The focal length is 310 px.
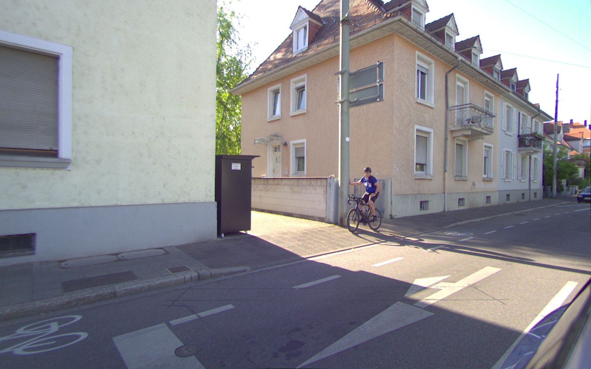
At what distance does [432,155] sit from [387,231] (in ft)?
21.9

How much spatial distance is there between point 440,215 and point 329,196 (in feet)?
19.5

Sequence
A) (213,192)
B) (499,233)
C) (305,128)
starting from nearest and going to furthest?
(213,192), (499,233), (305,128)

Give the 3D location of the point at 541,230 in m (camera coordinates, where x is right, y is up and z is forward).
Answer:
(8.07, -1.54, 9.87)

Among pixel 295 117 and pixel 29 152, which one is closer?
pixel 29 152

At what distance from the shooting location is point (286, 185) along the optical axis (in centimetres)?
1179

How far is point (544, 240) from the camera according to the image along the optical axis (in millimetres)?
8184

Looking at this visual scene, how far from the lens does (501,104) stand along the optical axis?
20.3 m

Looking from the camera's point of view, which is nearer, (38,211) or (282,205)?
(38,211)

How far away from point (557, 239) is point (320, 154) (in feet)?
30.9

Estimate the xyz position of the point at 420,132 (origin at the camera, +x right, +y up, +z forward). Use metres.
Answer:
(5.78, 2.12, 13.78)

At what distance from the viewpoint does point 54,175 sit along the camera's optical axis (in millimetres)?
5295

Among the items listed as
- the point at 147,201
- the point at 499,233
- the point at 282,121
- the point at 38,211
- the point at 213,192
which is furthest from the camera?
the point at 282,121

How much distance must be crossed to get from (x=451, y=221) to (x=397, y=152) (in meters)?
3.22

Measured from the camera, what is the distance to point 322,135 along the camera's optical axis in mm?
15016

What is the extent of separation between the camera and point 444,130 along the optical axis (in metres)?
14.9

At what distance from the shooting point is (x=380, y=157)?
41.3ft

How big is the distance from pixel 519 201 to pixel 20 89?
90.5 ft

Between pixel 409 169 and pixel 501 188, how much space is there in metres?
11.9

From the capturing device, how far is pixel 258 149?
766 inches

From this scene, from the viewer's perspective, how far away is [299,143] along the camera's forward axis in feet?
54.7

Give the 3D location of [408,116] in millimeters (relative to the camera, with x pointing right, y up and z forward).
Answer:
(4913, 2602, 12796)

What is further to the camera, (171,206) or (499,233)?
(499,233)
